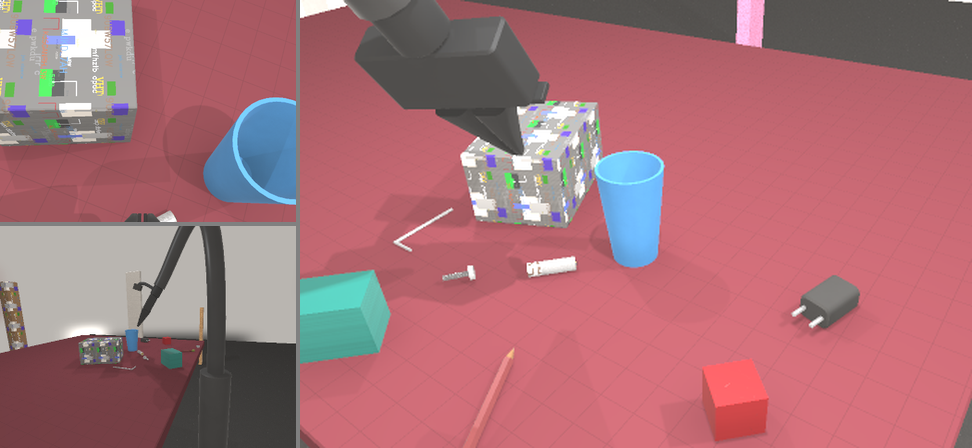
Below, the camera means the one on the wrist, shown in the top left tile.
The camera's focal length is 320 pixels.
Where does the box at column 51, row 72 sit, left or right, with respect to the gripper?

For the box at column 51, row 72, it's left.

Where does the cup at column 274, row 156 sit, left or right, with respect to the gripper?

For the cup at column 274, row 156, it's right.

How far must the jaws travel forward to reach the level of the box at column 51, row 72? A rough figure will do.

Estimated 8 centimetres.

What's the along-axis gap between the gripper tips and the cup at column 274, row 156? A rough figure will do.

Still 11 centimetres.

